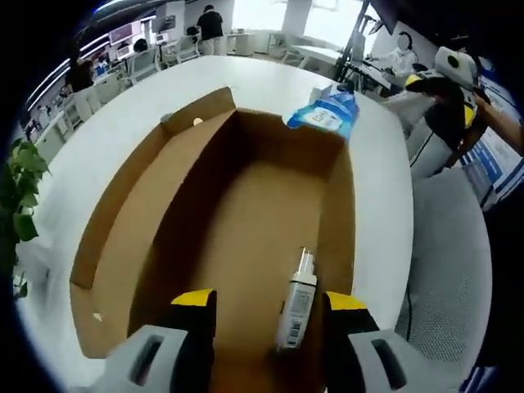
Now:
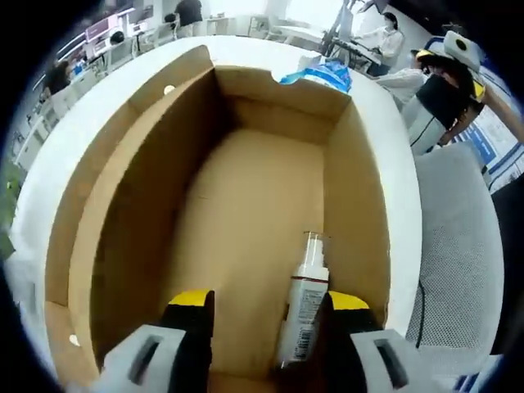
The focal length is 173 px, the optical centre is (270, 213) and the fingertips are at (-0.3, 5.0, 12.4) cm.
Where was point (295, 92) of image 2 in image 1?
[299, 134]
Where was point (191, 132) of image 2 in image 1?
[218, 164]
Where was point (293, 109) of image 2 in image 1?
[299, 148]
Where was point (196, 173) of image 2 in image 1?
[220, 197]
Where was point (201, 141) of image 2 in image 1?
[225, 170]
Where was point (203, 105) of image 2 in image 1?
[227, 140]
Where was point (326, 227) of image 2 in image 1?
[319, 244]
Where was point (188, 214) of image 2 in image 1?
[212, 231]
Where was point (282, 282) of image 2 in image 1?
[282, 285]
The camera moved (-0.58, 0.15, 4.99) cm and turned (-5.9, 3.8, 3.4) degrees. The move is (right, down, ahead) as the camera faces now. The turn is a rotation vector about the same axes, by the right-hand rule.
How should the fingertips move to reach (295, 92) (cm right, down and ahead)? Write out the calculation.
Match in image 1: (299, 134)
Lens distortion: too large to triangulate
Depth ≈ 14.8 cm
Right of the camera ≈ 2.6 cm
Down from the camera ≈ -12.8 cm
From the fingertips = (right, down, depth) - fingertips = (2.6, -12.8, 14.8) - (-0.3, 5.0, 12.4) = (2.9, -17.8, 2.4) cm
Between the fingers? no
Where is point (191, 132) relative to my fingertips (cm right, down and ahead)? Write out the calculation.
Match in image 1: (218, 164)
Lens distortion: too large to triangulate
Depth ≈ 14.1 cm
Right of the camera ≈ -7.6 cm
Down from the camera ≈ -7.8 cm
From the fingertips = (right, down, depth) - fingertips = (-7.6, -7.8, 14.1) - (-0.3, 5.0, 12.4) = (-7.3, -12.8, 1.7) cm
Between the fingers? no
